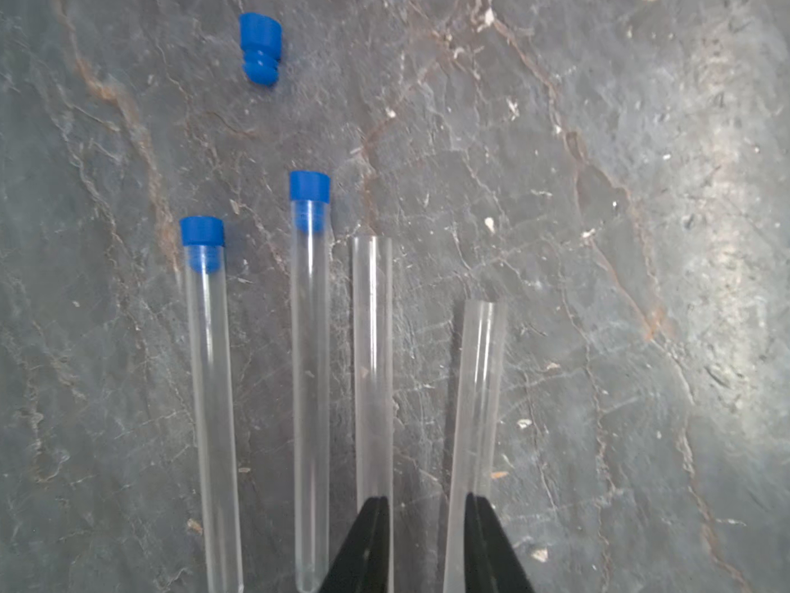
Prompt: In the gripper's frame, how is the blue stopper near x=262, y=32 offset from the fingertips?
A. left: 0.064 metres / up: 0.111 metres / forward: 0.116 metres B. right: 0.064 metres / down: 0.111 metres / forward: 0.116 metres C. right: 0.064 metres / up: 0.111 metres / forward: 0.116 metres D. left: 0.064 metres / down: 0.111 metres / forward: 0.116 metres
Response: A. left: 0.064 metres / up: 0.111 metres / forward: 0.116 metres

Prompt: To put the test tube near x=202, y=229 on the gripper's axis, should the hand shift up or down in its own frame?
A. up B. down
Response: A. up

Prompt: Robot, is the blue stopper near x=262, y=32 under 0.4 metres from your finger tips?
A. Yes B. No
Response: A. Yes

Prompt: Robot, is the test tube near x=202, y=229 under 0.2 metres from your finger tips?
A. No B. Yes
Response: B. Yes

